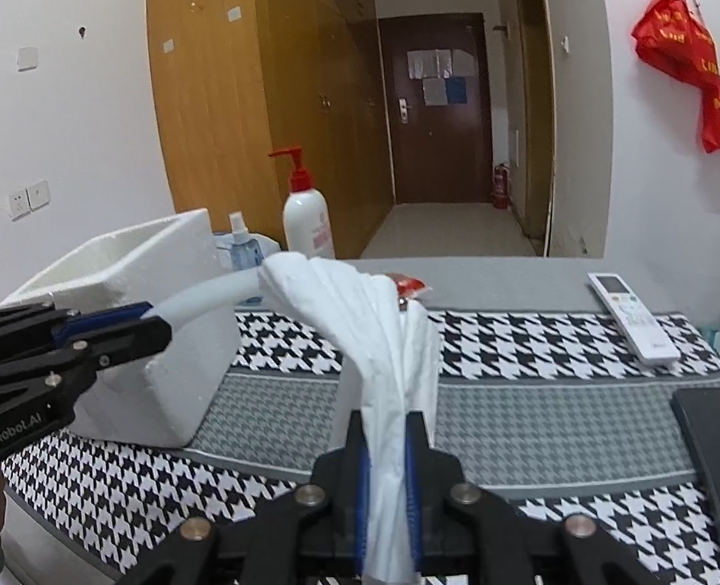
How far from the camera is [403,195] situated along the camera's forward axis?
3.88 metres

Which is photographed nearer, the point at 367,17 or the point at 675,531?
the point at 675,531

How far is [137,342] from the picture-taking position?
0.15 m

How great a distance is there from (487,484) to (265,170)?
148.0cm

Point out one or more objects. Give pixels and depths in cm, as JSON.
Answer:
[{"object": "white remote", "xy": [633, 315], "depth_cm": 32.7}, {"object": "box", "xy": [178, 382], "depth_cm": 28.2}, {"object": "houndstooth table cloth", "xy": [539, 415], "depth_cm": 26.3}, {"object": "pump bottle", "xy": [306, 213], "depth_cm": 41.1}, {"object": "bunched white tissue", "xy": [378, 336], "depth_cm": 11.6}, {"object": "small spray bottle", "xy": [243, 253], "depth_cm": 48.3}]

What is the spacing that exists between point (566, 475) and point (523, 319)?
0.21m

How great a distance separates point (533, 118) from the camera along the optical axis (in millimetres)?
2274

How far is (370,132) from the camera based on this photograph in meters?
2.96

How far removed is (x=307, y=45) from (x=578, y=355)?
6.491 ft

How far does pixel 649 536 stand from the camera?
0.14 metres

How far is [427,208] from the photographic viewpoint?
369.0 centimetres

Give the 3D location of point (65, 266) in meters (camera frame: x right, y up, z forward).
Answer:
(-0.319, 0.036, 0.314)

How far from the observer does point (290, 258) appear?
13.5 centimetres

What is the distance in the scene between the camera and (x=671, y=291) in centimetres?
112.9

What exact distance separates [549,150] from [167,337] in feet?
9.19

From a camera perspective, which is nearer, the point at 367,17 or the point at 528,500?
the point at 528,500

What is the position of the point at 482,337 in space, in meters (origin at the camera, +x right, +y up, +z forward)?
(0.126, -0.045, 0.372)

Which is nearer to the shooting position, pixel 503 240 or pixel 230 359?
pixel 230 359
